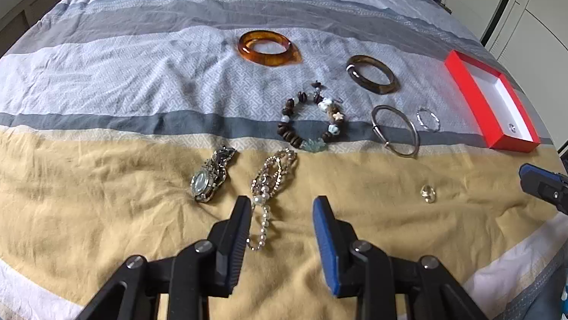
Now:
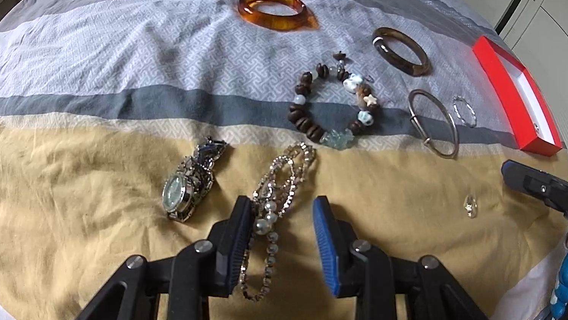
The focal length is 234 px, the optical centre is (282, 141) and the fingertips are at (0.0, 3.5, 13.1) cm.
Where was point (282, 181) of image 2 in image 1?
[272, 173]
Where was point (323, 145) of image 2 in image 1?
[302, 149]
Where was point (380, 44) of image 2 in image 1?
[352, 70]
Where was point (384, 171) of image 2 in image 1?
[346, 166]
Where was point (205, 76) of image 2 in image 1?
[217, 104]
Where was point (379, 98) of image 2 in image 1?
[346, 114]
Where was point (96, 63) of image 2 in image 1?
[129, 92]
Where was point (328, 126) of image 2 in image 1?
[305, 136]
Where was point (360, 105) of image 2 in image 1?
[330, 120]
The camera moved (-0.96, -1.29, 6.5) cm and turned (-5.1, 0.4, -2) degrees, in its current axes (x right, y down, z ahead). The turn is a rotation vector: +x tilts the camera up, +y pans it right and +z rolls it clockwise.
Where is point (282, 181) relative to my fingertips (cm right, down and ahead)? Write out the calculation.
Match in image 1: (272, 173)
Lens distortion: small
Corrected for the turn = (272, 173) rotated by (5.1, -0.4, 2) degrees = (270, 152)
Shift in y = 152 - 181 = -29 px
Pixels from centre = 152 - 141 = 11 px
Depth = (focal length × move down - pixels from centre × move ahead) / shift = (234 × (-1.29) - 11 × 6.5) / (-29) = (-301.86 - 71.5) / (-29) = -373.36 / (-29) = 12.9 cm
Right of the camera = (x - centre x) × depth / focal length = (282 - 282) × 12.9 / 234 = 0.0 cm
Down from the camera = (y - centre y) × depth / focal length = (181 - 141) × 12.9 / 234 = 2.2 cm
Offset = (right, down, depth) - fingertips = (0.0, 2.2, 12.9) - (0.0, 3.5, 13.1) = (0.0, -1.3, -0.2) cm
Would closing now pinch that exact spot? maybe
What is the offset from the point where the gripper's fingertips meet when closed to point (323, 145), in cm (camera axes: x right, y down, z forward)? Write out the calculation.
Match in image 1: (302, 149)
Lens distortion: small
Corrected for the turn = (302, 149) rotated by (5.1, -0.4, 2) degrees = (300, 129)
Shift in x = 300 - 323 = -23 px
Pixels from centre = 300 - 282 = 18 px
Depth = (focal length × move right - pixels from centre × move ahead) / shift = (234 × (-0.96) - 18 × 6.5) / (-23) = (-224.64 - 117) / (-23) = -341.64 / (-23) = 14.9 cm
Right of the camera = (x - centre x) × depth / focal length = (323 - 282) × 14.9 / 234 = 2.6 cm
Down from the camera = (y - centre y) × depth / focal length = (145 - 141) × 14.9 / 234 = 0.3 cm
Offset = (right, down, depth) - fingertips = (2.6, 0.3, 14.9) - (0.0, 3.5, 13.1) = (2.6, -3.2, 1.8) cm
Would closing now pinch that exact spot? no
